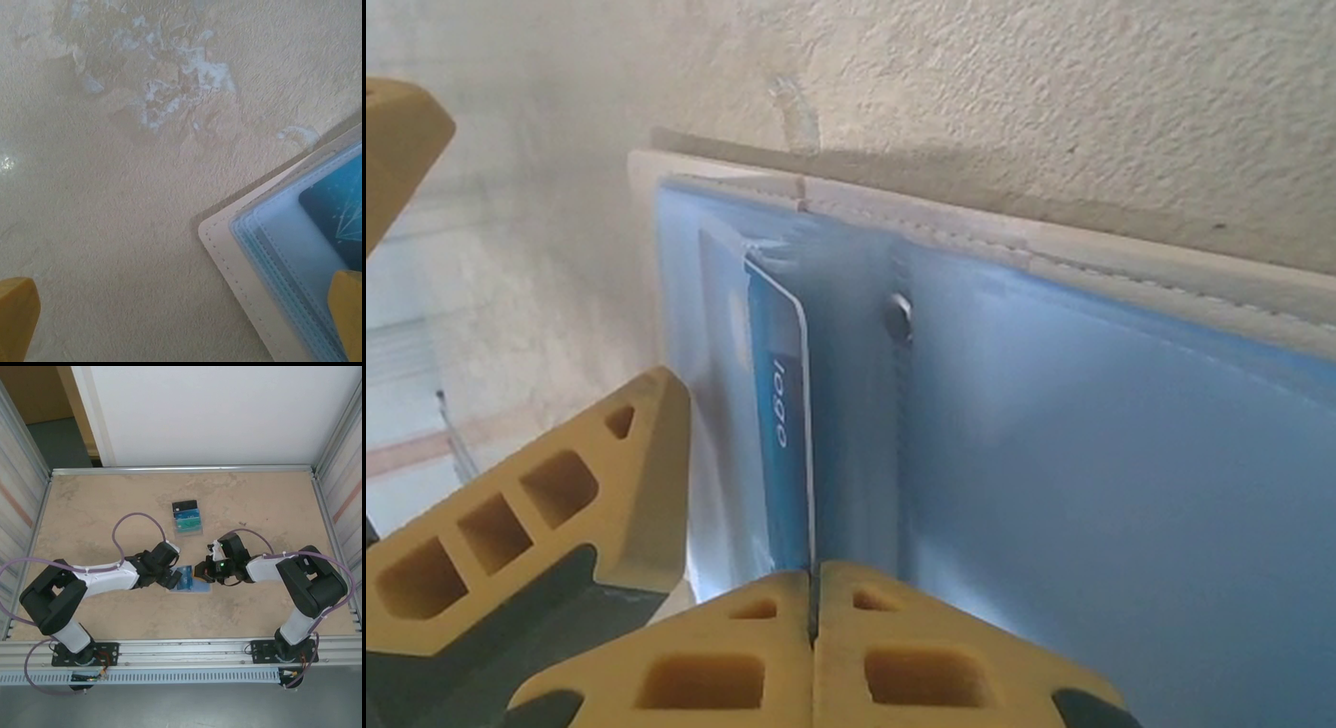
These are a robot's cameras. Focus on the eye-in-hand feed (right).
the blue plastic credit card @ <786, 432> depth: 11.2 centimetres
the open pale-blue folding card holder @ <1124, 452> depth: 7.9 centimetres
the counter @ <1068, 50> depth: 7.3 centimetres
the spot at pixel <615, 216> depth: 18.4 centimetres
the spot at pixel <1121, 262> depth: 7.4 centimetres
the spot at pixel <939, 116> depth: 8.9 centimetres
